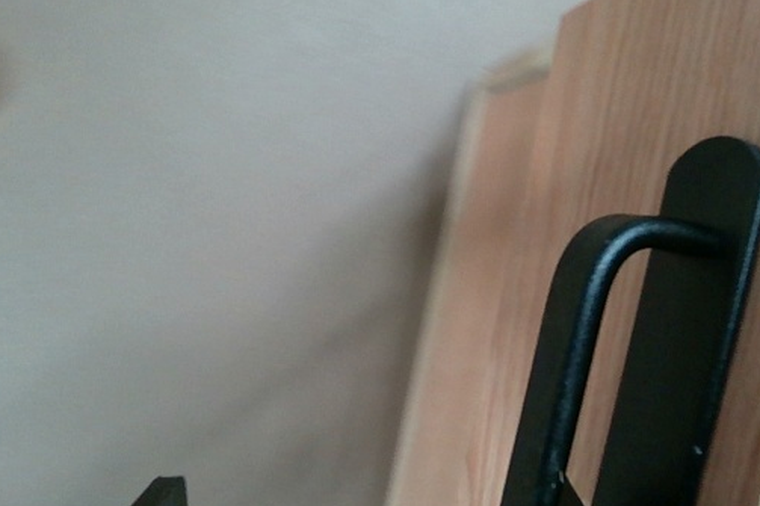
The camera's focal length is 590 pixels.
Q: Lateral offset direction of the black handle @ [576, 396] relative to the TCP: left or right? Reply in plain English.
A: To bring the tool in line with the black handle @ [576, 396], nudge it right.
